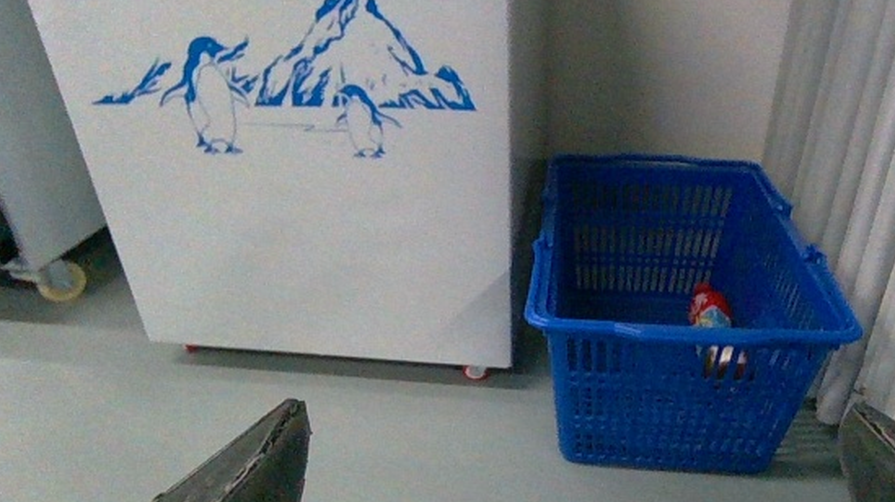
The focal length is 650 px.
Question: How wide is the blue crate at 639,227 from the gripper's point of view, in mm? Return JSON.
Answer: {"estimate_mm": 333}

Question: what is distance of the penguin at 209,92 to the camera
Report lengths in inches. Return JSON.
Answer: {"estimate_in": 28.4}

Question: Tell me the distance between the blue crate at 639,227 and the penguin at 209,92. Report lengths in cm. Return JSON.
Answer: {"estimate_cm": 65.7}

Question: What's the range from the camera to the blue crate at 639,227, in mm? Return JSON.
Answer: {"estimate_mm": 1065}

